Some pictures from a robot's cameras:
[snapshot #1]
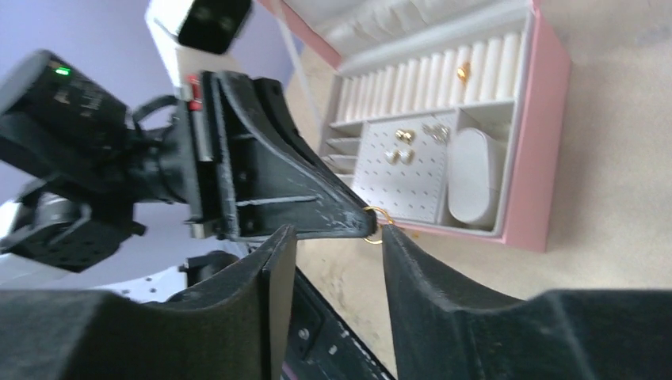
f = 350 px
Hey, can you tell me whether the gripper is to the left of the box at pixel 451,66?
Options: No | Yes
Yes
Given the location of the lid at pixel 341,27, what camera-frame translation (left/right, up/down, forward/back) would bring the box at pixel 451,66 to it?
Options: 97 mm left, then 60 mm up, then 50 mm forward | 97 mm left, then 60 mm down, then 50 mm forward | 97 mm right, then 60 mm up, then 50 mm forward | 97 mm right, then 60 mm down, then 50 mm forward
97 mm left, then 60 mm up, then 50 mm forward
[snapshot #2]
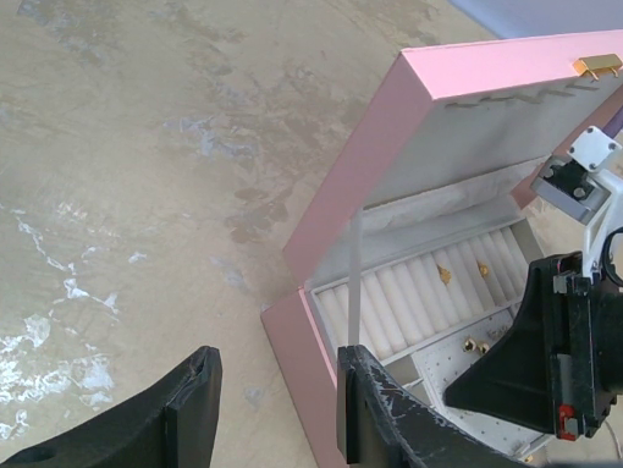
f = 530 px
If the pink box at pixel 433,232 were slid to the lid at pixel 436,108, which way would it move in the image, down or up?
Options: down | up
up
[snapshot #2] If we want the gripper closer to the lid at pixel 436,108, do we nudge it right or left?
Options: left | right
right
